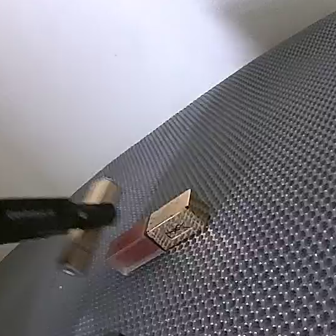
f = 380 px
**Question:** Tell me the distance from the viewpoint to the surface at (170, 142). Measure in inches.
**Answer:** 17.3 inches or so.

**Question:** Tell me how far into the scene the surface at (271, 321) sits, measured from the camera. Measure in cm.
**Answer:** About 15.4 centimeters from the camera.

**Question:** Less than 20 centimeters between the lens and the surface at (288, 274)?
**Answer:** Yes.

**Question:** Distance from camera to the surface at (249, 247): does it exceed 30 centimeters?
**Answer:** No.

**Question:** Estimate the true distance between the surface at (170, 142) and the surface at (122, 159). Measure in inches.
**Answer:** About 4.5 inches, straight-line.

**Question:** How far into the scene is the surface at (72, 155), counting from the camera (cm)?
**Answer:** Approximately 58.4 centimeters.

